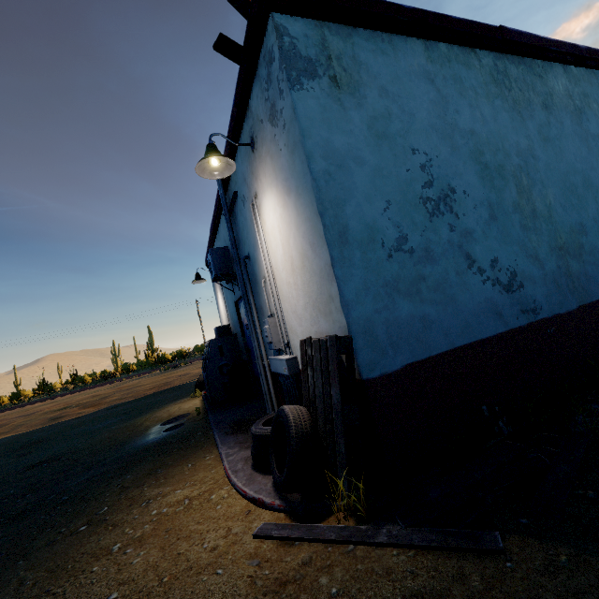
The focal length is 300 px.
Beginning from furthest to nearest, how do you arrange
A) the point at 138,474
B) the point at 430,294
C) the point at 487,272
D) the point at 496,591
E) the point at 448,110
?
1. the point at 138,474
2. the point at 448,110
3. the point at 487,272
4. the point at 430,294
5. the point at 496,591

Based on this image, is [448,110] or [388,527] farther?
[448,110]

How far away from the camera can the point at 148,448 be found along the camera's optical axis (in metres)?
5.11

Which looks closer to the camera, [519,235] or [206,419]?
[519,235]

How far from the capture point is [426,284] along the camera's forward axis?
2.67 meters

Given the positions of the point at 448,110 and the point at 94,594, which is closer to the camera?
the point at 94,594

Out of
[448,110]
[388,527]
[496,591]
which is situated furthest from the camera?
[448,110]

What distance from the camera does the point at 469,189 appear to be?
306 centimetres

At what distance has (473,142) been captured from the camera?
3197 mm

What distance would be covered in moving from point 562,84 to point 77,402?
25741 millimetres

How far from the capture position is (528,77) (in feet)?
12.4

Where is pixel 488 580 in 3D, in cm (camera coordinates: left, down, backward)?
(-91, 135, -144)

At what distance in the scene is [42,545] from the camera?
2.93 metres

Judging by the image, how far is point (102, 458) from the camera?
17.9 ft

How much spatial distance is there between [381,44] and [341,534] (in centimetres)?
419

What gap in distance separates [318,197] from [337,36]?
1668mm

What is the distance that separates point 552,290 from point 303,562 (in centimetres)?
352

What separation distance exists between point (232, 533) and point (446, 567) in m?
1.49

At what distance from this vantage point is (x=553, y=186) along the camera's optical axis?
141 inches

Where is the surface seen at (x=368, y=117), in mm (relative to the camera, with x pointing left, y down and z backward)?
(-631, -1669, -2746)

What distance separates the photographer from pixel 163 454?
4.64m

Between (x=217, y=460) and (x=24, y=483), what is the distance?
4.38m

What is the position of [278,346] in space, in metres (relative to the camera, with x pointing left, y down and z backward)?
(0.28, 0.63, -4.02)
